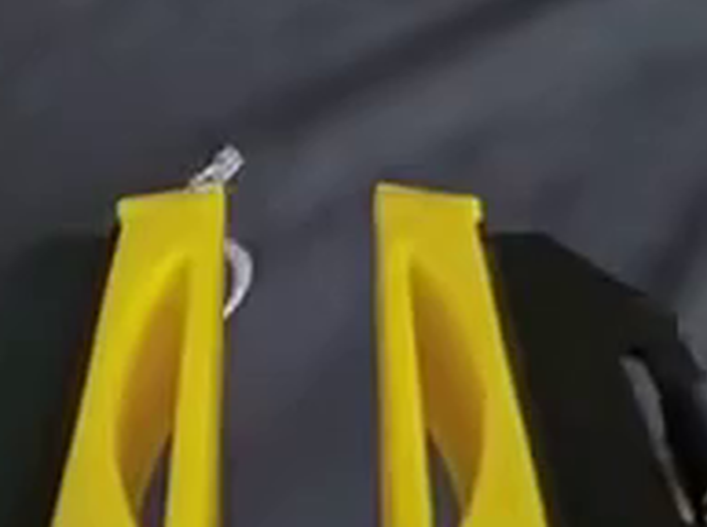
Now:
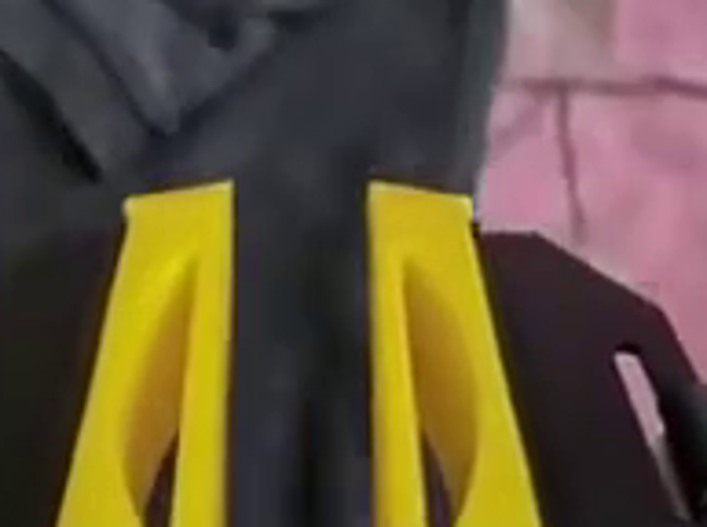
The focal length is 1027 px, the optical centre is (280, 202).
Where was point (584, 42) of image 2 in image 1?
out of view
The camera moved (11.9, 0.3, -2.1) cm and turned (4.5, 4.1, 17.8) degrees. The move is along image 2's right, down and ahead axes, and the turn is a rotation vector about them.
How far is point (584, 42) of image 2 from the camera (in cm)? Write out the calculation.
Same point in image 1: out of view, so can't triangulate
Depth by eye ~ 24.8 cm
